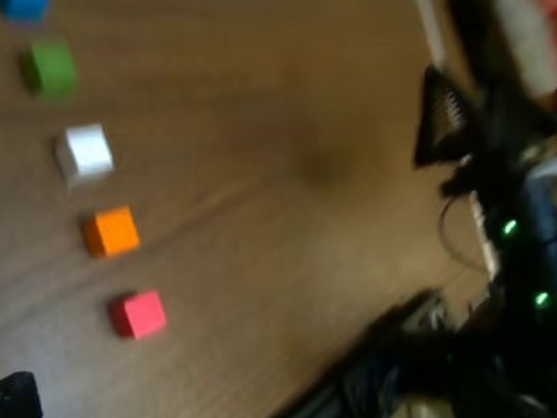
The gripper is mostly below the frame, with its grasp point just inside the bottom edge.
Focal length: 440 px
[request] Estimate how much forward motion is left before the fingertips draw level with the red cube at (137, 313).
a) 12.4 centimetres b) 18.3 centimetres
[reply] b
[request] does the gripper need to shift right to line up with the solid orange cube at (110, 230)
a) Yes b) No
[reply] b
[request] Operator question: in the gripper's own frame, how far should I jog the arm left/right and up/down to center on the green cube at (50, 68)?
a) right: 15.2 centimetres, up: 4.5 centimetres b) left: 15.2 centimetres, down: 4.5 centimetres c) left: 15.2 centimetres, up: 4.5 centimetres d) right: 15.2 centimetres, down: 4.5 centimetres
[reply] c
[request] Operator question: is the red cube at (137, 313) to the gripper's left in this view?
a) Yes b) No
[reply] a
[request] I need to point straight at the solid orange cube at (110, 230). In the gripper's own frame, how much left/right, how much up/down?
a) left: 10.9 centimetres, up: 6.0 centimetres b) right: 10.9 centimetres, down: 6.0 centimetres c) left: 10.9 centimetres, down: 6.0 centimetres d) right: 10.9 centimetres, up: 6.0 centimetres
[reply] c
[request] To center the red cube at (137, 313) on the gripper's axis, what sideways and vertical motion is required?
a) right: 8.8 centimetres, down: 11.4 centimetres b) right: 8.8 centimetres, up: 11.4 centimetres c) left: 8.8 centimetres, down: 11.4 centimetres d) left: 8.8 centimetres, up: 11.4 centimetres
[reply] c
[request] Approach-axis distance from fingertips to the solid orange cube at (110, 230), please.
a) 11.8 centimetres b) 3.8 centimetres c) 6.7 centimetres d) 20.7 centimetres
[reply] d
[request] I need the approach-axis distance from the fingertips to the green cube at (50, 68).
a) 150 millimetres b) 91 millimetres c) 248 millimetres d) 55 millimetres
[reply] c
